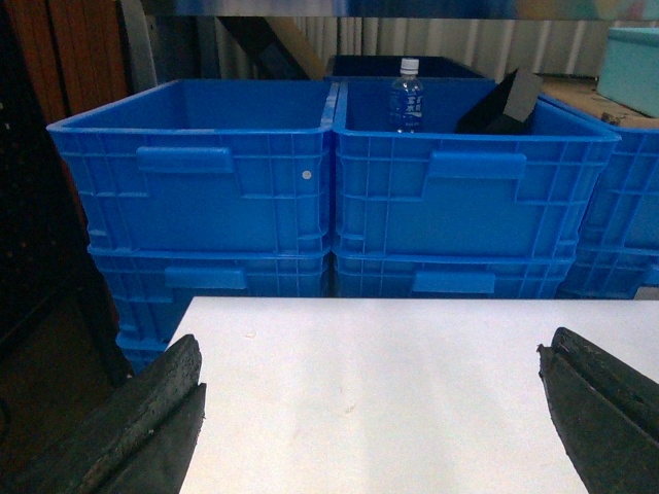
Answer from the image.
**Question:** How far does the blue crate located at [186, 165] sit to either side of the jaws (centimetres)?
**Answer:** 17 cm left

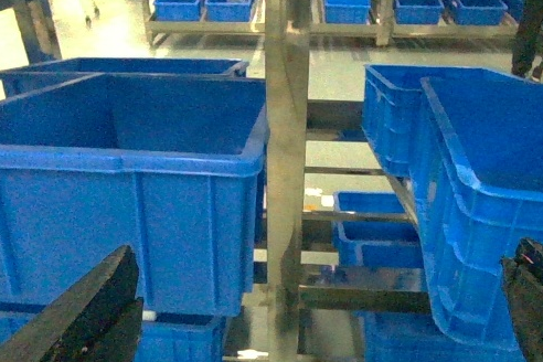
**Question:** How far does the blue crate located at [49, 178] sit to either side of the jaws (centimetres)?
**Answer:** 22 cm left

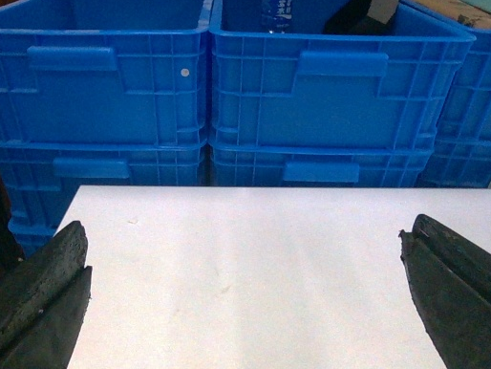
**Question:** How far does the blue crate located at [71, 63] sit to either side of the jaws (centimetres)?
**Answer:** 18 cm left

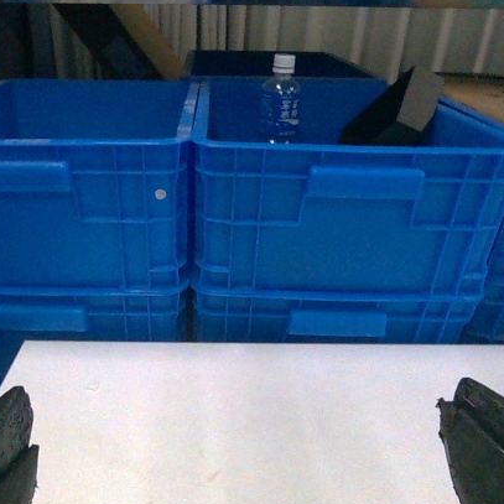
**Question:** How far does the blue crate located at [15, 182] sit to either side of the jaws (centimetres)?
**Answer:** 17 cm left

